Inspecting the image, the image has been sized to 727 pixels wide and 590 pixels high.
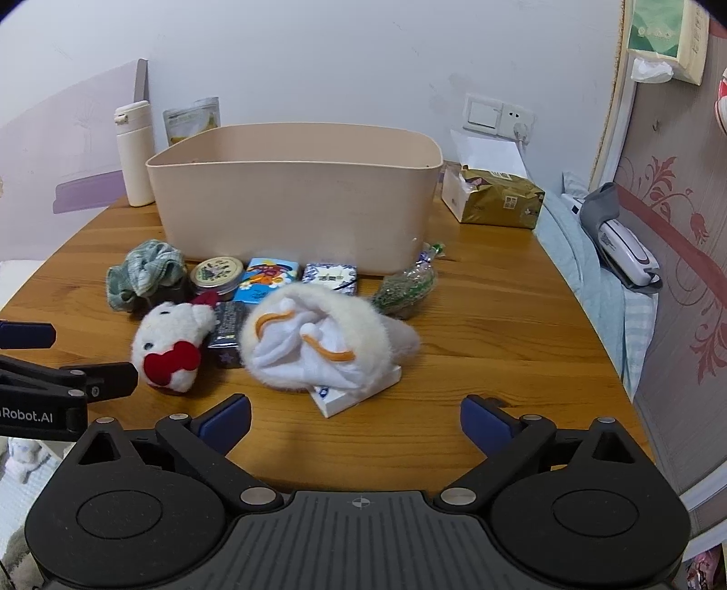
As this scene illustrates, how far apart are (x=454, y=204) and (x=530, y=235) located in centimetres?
12.6

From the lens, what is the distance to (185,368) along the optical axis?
0.630ft

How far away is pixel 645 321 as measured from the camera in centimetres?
45.9

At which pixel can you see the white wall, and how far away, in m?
(318, 59), 0.583 m

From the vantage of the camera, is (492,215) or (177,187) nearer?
(177,187)

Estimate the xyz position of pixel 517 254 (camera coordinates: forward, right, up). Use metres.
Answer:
(0.403, 0.204, 0.085)

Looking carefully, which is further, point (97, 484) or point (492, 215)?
point (492, 215)

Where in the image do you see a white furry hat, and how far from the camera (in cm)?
(318, 345), 20.0 cm

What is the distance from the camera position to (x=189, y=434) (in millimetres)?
78

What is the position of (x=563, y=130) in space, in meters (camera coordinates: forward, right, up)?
(0.642, 0.508, 0.475)

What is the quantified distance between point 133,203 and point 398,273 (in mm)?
469

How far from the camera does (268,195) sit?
267 mm

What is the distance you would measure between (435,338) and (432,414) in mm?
75

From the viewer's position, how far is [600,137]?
2.067ft

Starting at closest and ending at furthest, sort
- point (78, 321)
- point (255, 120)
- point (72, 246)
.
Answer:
point (78, 321) < point (72, 246) < point (255, 120)

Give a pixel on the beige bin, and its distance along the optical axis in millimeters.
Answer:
[296, 200], 269 millimeters

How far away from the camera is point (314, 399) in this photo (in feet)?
0.729

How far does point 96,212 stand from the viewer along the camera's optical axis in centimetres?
68.8

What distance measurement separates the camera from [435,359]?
0.260 meters

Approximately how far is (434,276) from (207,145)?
34.8cm

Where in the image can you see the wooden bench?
[500, 327]
